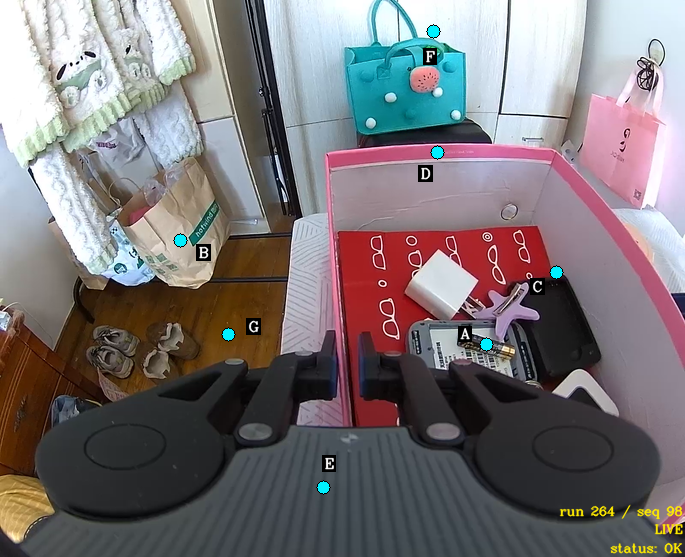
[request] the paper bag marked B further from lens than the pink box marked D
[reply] Yep.
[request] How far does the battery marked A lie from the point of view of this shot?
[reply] 7.9 inches.
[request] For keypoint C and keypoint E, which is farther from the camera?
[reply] Keypoint C.
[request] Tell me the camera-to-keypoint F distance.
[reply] 28.5 inches.
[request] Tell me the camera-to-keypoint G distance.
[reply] 40.8 inches.
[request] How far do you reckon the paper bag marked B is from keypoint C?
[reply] 37.2 inches.
